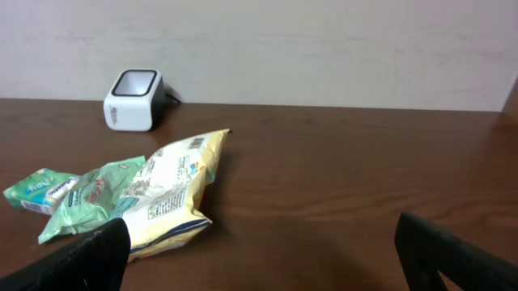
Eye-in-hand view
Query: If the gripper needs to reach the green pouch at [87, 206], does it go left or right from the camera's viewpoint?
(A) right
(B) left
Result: (B) left
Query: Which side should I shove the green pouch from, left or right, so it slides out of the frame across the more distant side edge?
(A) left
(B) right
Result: (A) left
